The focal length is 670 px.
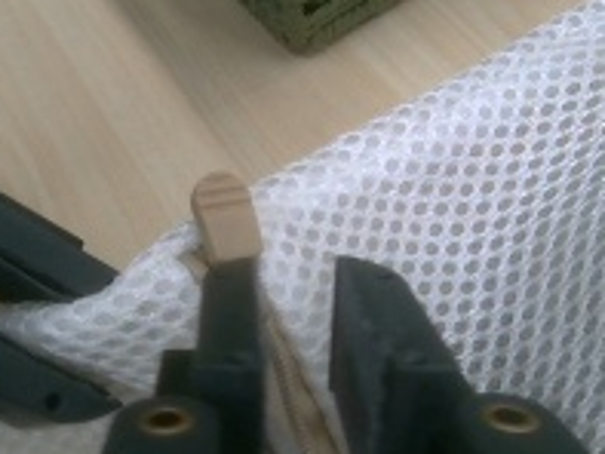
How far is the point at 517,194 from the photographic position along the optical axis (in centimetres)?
14.4

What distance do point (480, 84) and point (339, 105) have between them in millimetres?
78

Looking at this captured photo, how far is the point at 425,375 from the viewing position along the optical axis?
0.068 meters

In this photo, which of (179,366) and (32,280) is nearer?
(179,366)

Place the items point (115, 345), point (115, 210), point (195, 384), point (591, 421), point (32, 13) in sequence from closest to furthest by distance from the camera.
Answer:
point (195, 384) → point (115, 345) → point (591, 421) → point (115, 210) → point (32, 13)

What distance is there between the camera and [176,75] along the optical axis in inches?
9.19

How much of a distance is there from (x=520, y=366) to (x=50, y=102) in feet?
0.601

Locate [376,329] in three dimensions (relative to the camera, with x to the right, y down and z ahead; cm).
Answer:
(0.8, 1.2, 7.6)

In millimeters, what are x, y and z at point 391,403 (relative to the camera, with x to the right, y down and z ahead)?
(9, 18, 69)

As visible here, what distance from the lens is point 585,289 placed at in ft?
0.429

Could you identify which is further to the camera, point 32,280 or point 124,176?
point 124,176

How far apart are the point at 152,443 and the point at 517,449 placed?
0.034 metres

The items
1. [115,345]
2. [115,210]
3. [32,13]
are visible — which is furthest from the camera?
[32,13]

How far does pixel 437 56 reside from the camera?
0.729 feet

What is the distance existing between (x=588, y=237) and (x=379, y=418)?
8.3 centimetres

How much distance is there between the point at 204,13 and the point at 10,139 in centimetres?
8.4

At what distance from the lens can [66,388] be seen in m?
0.107

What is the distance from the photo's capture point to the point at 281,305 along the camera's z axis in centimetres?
10.1

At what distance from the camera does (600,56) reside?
15.4cm

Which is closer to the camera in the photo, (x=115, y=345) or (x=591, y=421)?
(x=115, y=345)

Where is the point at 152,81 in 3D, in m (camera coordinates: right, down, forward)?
(-0.053, -0.051, 0.234)

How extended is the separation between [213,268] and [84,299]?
0.088ft

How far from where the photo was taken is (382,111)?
214 millimetres
